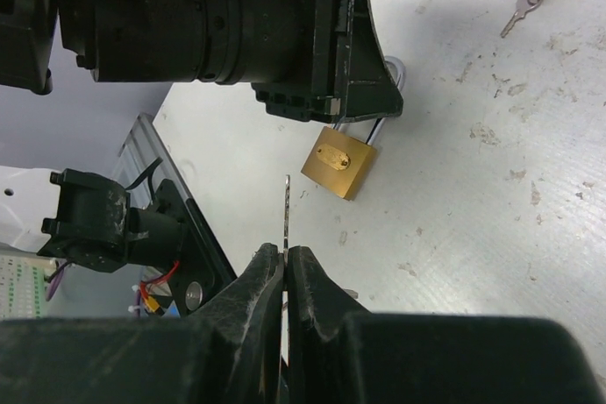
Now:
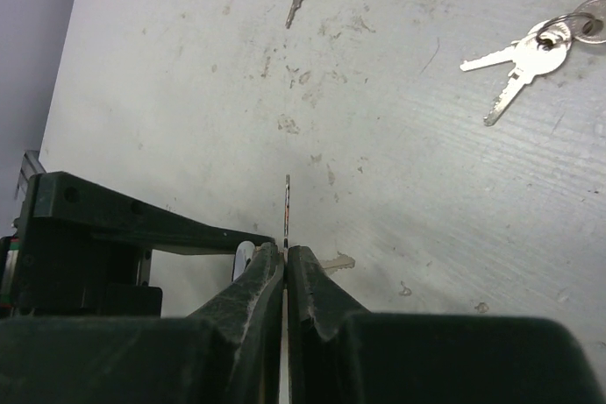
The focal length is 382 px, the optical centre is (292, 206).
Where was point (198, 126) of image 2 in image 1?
hidden
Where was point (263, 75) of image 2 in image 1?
[459, 80]
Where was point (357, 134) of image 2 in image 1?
[581, 158]
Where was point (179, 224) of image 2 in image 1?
moved
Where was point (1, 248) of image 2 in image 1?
moved
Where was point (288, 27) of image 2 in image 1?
[503, 36]
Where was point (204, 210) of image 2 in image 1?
[353, 204]
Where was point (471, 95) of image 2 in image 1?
out of view
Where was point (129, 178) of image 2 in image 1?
[260, 156]
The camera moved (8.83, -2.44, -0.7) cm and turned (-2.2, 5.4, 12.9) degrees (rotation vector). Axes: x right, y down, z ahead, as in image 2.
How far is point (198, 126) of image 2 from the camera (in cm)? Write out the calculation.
Match in image 1: hidden, so can't triangulate
Depth by eye ≈ 32.1 cm
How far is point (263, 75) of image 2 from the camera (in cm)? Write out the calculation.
Match in image 1: (459, 80)
Lens distortion: small
With the camera's turn undone = (459, 80) rotated by (2.2, -5.4, -12.9) degrees = (387, 38)
Shift in x = 387 − 263 = 124 px
Pixels from centre = 387 − 292 = 95 px
Depth = (focal length × move right − pixels from centre × move ahead) / shift = (382 × 8.83 − 95 × (-0.7)) / 124 = (3373.06 − (-66.5)) / 124 = 3439.56 / 124 = 27.7 cm
